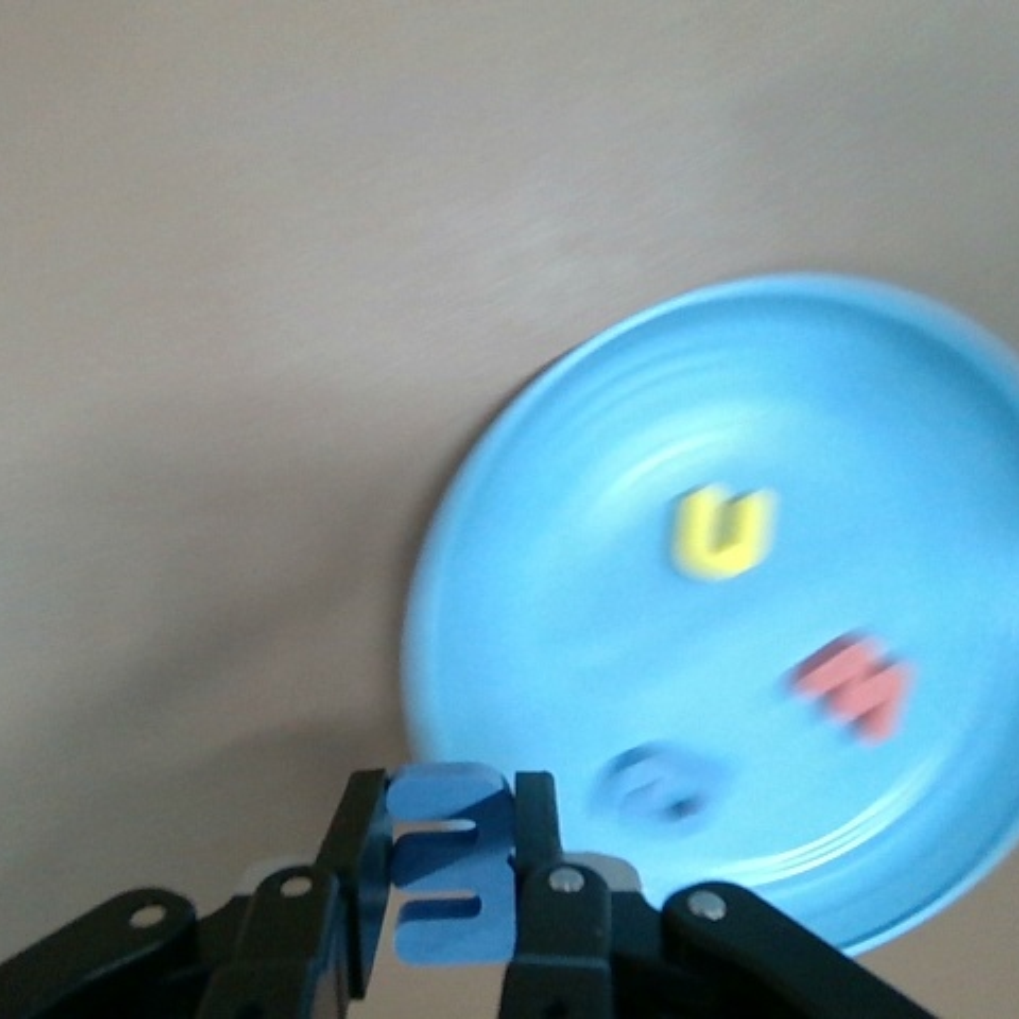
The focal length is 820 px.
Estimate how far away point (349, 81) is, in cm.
21.3
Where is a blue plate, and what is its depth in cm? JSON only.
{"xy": [884, 425], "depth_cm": 23.6}
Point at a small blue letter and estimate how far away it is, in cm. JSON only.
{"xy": [451, 884], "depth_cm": 14.7}
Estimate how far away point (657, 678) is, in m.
0.24
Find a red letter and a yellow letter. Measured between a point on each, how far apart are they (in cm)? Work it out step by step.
Red letter: at (854, 684), depth ≈ 24.5 cm
Yellow letter: at (720, 531), depth ≈ 23.4 cm
Offset across the image ≈ 6.3 cm
Depth offset = 24.5 − 23.4 = 1.1 cm
Straight-line distance = √(offset across the image² + depth offset²) = √(6.3² + 1.1²) = 6.4 cm
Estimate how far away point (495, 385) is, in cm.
22.9
